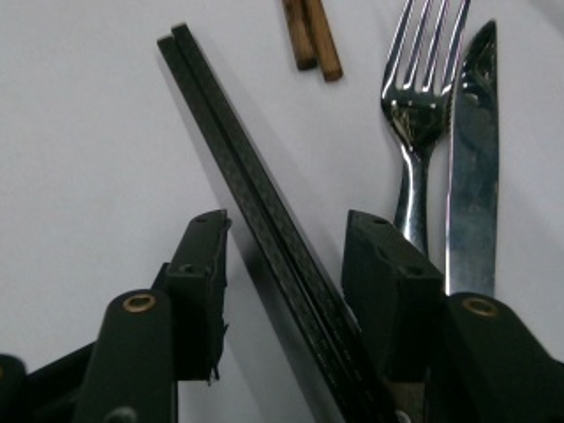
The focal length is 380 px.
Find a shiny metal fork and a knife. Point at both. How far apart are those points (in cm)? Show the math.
Shiny metal fork: at (415, 101), depth: about 12.6 cm
Knife: at (473, 180), depth: about 11.4 cm
Gap in the image plane: about 3.0 cm
Depth gap = 12.6 - 11.4 = 1.2 cm
Total distance = sqrt(gap in the image plane^2 + depth gap^2) = sqrt(3.0^2 + 1.2^2) = 3.2 cm
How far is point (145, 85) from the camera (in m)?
0.134
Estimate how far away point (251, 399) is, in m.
0.100
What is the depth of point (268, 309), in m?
0.107
